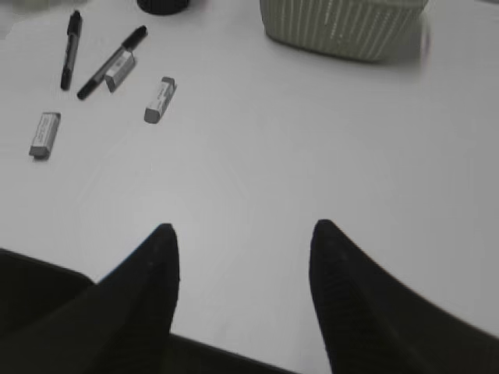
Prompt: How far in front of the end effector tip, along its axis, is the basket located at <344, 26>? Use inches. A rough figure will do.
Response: 14

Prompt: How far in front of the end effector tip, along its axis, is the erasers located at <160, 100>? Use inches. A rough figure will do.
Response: 12

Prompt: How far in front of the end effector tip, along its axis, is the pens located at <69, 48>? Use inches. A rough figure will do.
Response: 15

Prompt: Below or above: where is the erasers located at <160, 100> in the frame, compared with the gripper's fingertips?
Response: above

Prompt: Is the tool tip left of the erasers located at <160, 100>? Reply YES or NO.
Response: NO

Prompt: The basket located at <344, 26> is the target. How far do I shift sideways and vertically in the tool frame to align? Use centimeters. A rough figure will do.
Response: 12 right / 4 up

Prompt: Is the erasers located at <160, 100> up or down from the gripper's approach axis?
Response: down

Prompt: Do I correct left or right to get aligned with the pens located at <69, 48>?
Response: left

